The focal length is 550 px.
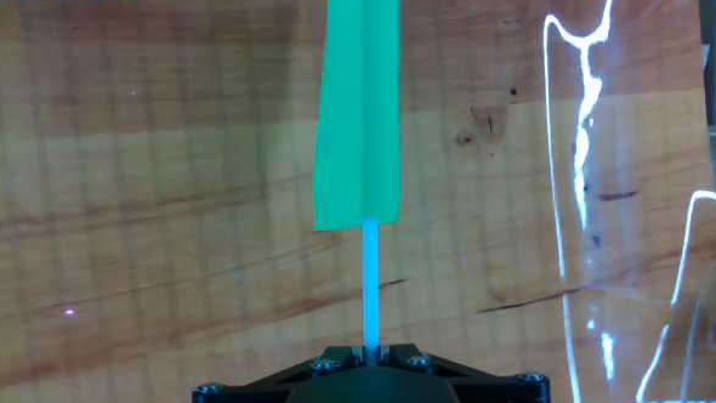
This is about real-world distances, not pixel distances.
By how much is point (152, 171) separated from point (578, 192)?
55.4 cm

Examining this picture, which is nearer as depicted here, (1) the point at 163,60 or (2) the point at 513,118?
(1) the point at 163,60

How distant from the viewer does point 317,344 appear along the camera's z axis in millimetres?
691

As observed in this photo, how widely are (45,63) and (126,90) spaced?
0.293ft

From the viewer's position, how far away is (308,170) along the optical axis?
685 millimetres

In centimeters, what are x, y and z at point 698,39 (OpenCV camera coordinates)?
(49.1, -23.4, 78.3)

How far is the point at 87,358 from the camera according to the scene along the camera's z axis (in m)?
0.65

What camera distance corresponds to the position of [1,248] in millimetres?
627

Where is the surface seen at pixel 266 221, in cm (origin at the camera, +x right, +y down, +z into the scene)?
(-11.3, 2.5, 67.8)

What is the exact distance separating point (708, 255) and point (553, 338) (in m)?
0.27

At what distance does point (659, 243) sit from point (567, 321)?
178 millimetres

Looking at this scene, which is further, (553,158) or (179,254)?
(553,158)

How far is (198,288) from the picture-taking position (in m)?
0.67

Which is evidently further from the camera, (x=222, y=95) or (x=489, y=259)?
(x=489, y=259)

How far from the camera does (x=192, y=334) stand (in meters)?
0.67

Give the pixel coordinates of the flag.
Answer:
(359, 103)

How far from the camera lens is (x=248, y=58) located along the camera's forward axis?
671 mm

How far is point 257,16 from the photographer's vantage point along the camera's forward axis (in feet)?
2.21
